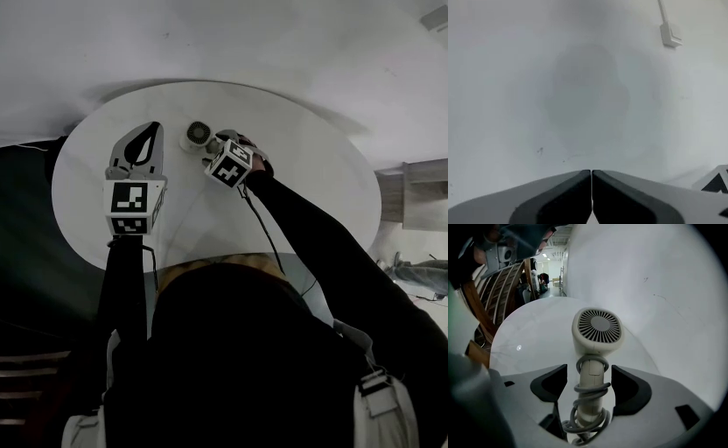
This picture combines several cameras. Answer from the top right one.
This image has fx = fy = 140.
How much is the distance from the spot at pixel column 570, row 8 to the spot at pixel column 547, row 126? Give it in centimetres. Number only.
33.3
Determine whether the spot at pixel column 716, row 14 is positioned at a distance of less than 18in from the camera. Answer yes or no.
no
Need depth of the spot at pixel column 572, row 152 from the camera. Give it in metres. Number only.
0.363
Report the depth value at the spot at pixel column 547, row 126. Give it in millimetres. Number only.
340
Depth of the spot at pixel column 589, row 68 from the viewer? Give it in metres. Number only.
0.374
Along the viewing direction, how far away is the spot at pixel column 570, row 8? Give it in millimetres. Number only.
348
